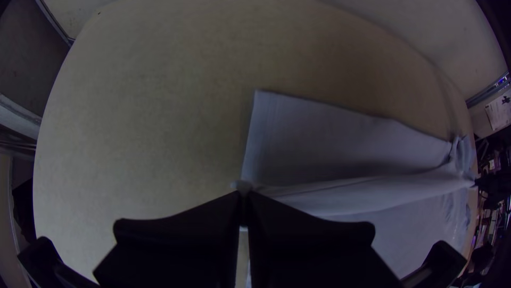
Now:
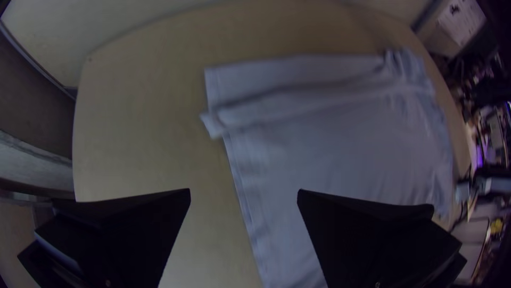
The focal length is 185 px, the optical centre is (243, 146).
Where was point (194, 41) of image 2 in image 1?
[250, 30]
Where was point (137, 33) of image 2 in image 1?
out of view
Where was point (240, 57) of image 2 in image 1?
[318, 88]
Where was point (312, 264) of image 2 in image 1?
out of view
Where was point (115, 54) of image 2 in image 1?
[129, 14]
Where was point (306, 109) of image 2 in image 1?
[377, 209]
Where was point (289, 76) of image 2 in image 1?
[376, 151]
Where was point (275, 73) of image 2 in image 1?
[361, 140]
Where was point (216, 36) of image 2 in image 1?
[287, 36]
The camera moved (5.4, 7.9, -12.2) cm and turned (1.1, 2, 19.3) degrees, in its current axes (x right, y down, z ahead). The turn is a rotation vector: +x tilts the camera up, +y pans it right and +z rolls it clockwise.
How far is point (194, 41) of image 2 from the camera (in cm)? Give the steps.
Same point in image 1: (250, 30)
Lens distortion: too large to triangulate
Depth by eye ~ 31.1 cm
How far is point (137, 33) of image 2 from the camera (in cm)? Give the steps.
Same point in image 1: out of view, so can't triangulate
Depth by eye ~ 32.1 cm
